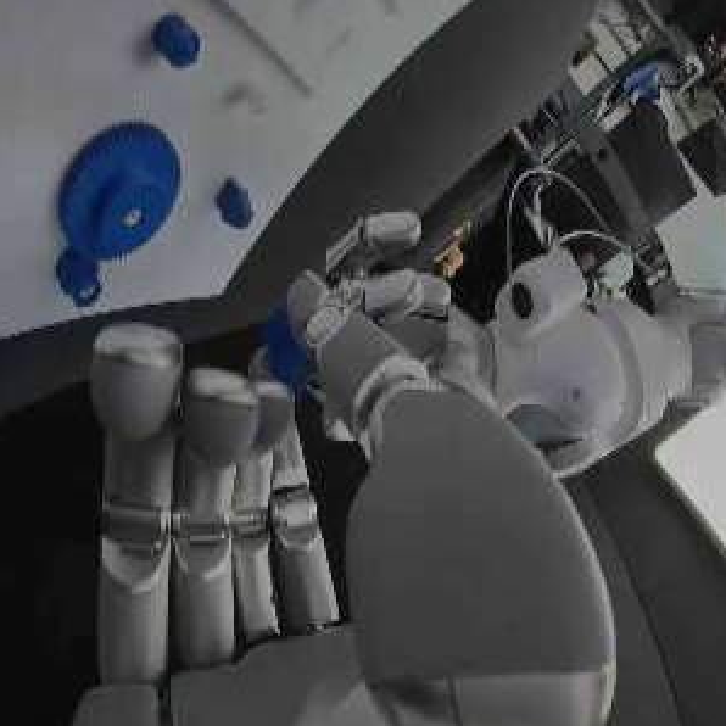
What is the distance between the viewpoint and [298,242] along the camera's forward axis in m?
0.360

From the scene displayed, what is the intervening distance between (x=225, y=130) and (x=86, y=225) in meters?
0.083

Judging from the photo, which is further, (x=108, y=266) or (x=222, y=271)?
(x=222, y=271)

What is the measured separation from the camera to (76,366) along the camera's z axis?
19.1cm

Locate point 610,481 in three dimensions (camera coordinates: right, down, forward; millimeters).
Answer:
(1892, 621, 2037)

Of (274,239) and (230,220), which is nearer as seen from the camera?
(230,220)

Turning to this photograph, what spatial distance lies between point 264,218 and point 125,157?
154 mm

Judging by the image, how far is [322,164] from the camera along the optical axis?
27.1 centimetres

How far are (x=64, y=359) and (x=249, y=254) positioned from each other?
0.176 m

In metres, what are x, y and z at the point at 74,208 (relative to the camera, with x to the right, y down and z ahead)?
(-0.118, -0.059, 0.103)

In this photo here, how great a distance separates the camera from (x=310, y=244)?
38.8cm

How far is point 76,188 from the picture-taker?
100mm

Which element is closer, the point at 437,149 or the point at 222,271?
the point at 222,271

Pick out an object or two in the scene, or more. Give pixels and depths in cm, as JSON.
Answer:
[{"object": "toothed disc", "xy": [118, 220], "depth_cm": 11.9}]

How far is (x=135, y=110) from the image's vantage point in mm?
108

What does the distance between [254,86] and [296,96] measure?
0.110ft

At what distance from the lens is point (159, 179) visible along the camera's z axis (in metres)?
0.129

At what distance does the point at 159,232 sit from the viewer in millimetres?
175
